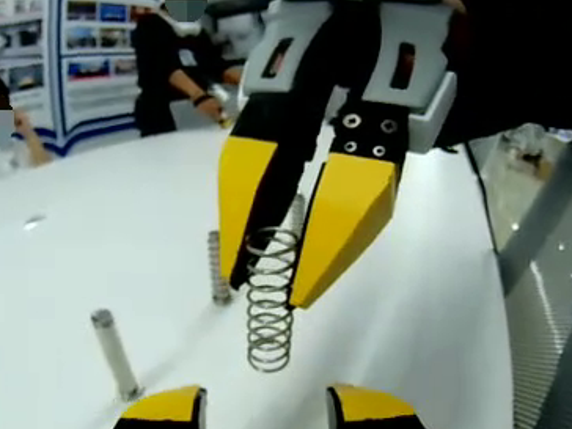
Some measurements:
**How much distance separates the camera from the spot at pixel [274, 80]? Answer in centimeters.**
11.6 centimeters or so.

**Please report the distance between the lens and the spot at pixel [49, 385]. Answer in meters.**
The spot at pixel [49, 385] sits about 0.147 meters away.

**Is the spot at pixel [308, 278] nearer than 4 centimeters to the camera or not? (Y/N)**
N.

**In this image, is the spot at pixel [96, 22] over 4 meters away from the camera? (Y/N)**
N.

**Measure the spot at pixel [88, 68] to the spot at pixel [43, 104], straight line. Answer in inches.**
Roughly 17.1 inches in a straight line.

